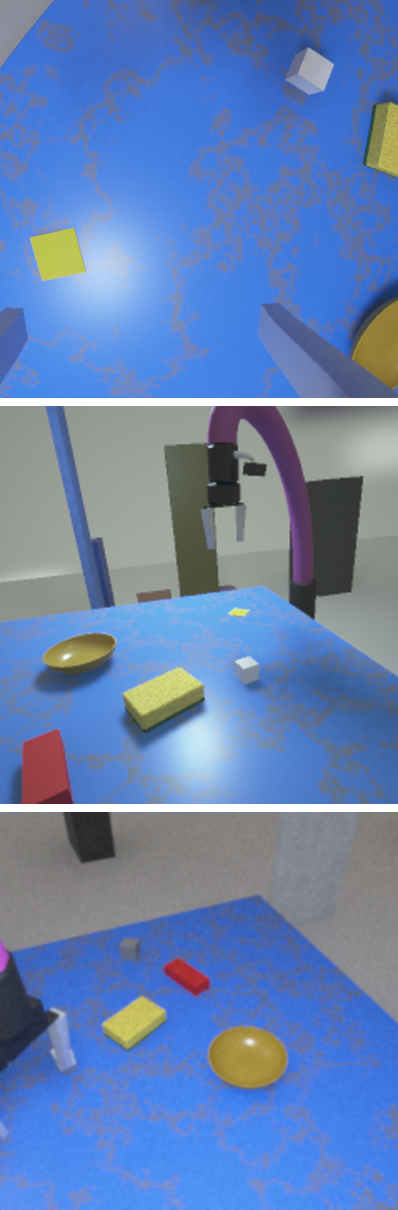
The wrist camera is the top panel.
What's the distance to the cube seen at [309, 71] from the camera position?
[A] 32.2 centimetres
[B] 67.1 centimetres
A
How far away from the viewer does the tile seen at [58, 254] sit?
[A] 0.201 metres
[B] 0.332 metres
B
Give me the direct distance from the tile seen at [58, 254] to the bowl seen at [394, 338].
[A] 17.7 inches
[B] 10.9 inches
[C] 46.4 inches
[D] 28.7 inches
A
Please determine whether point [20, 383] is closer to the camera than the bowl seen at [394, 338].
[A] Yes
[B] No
A
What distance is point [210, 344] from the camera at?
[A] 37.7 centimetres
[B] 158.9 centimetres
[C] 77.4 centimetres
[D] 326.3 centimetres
A
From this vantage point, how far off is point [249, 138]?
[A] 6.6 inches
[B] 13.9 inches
B
